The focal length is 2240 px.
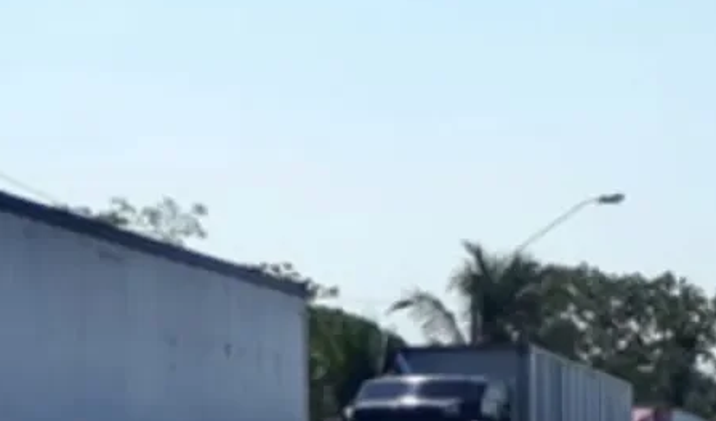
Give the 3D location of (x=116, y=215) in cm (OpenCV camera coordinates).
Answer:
(-637, 13, 5936)

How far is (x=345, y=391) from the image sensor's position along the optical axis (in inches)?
2108

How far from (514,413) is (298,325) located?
940cm

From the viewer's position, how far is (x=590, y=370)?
42.8 m

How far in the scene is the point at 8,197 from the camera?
61.4ft

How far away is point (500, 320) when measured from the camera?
54.9m

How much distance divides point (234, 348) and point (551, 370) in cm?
1439

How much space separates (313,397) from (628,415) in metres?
8.70

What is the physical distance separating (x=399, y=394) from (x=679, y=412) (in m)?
23.9

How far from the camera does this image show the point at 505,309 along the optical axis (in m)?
54.6

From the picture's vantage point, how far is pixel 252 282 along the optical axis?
2534 cm

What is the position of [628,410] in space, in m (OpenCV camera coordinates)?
(5.77, 4.27, 47.63)

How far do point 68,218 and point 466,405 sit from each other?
50.1 ft

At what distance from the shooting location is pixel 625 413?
155 ft

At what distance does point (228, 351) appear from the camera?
24.5 meters

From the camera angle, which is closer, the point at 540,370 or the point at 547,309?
the point at 540,370

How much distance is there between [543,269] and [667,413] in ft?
18.3

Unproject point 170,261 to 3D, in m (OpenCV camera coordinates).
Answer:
(-1.89, 0.52, 22.70)

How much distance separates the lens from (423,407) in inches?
1351

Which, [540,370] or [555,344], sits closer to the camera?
[540,370]
